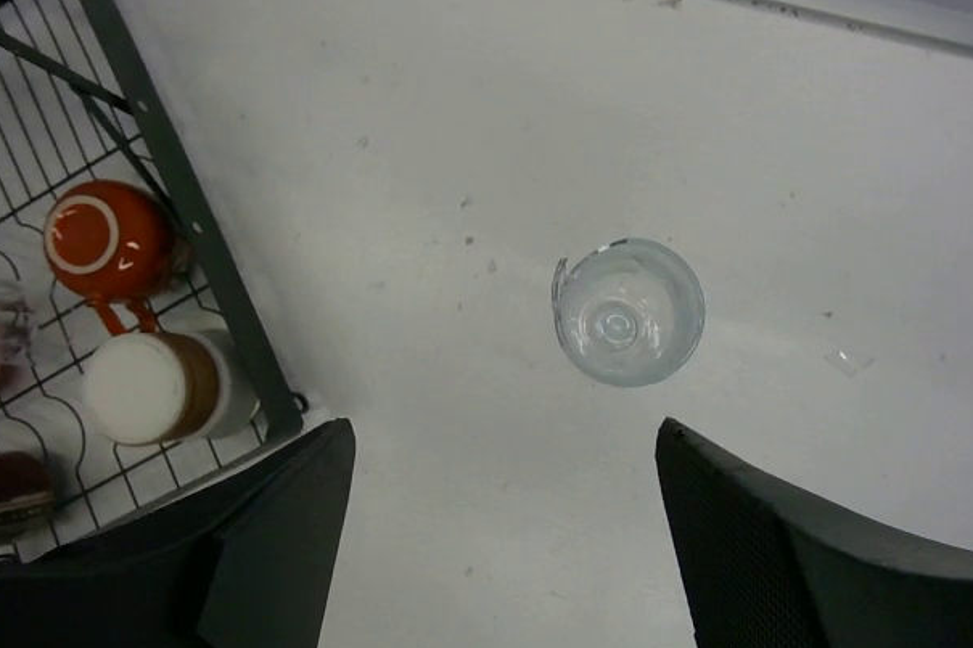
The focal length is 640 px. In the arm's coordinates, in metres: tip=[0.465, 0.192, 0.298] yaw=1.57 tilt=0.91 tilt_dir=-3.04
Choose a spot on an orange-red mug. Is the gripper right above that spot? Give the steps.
Orange-red mug: at (113, 248)
Spot straight below the gripper: (559, 382)
Offset right in the picture ~ -0.275 m
Offset up in the picture ~ 0.084 m
Picture right, in the arm's axes = (cos(yaw), sin(yaw)) = (cos(1.57), sin(1.57)) = (0.001, 1.000)
Picture up, in the arm's axes = (-sin(yaw), cos(yaw)) = (-1.000, 0.001)
Move = offset right * picture right + offset up * picture up = -0.275 * (0.001, 1.000) + 0.084 * (-1.000, 0.001) = (-0.084, -0.275) m
Target = tip + move = (0.465, 0.192) + (-0.084, -0.275) = (0.381, -0.083) m
Length of the move = sqrt((-0.084)**2 + (-0.275)**2) = 0.288 m
Lined up (within 0.02 m)? 0.288 >= 0.02, so no
